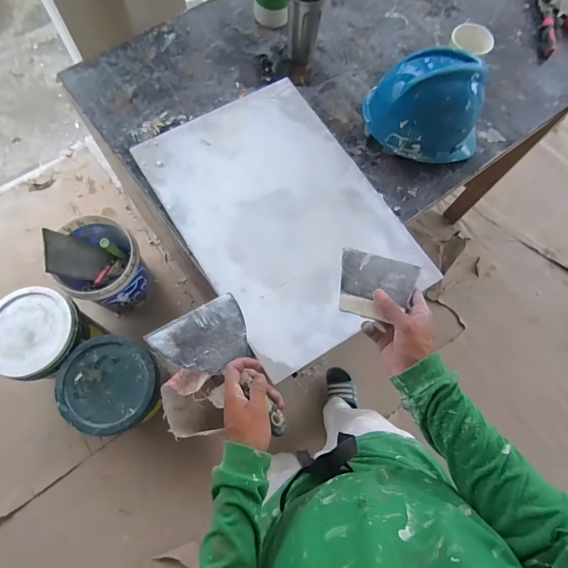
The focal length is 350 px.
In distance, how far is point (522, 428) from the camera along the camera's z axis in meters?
1.40

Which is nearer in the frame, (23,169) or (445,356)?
(445,356)

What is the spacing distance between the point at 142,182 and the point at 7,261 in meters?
1.19

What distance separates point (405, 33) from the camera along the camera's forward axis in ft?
3.21

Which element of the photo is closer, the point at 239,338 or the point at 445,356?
the point at 239,338

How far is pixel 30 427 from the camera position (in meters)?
1.28

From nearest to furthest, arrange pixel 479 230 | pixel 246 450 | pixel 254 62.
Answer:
pixel 246 450
pixel 254 62
pixel 479 230

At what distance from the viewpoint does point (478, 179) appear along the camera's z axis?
1493mm

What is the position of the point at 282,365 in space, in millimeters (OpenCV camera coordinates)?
(-4, 153, 643)

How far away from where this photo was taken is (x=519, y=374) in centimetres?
145.9

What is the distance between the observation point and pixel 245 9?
958 millimetres

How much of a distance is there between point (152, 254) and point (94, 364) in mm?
548

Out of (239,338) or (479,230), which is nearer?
(239,338)

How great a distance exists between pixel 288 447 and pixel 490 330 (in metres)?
0.98

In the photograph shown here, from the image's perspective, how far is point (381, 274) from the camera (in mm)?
488

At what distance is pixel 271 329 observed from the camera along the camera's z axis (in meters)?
0.66

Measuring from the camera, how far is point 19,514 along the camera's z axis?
45.96 inches

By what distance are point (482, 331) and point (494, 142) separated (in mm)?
887

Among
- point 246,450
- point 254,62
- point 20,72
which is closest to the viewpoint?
point 246,450

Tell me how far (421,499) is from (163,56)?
3.415 feet

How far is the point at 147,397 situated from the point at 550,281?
5.646 feet

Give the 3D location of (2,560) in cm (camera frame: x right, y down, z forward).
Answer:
(-97.5, 95.4, 110.6)

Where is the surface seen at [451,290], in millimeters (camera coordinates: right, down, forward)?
(726, 37, 1564)
